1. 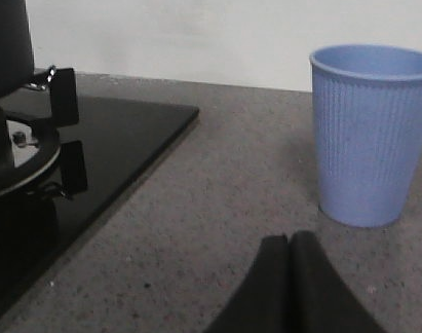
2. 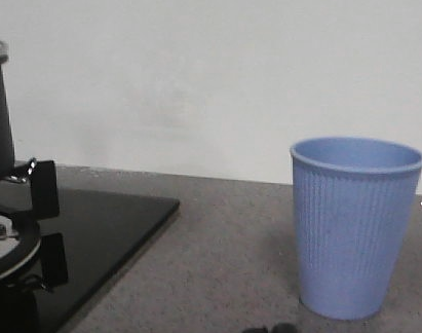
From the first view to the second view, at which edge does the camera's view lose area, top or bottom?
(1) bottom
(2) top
1
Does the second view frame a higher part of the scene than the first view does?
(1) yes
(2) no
1
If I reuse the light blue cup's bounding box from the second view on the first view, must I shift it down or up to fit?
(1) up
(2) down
1
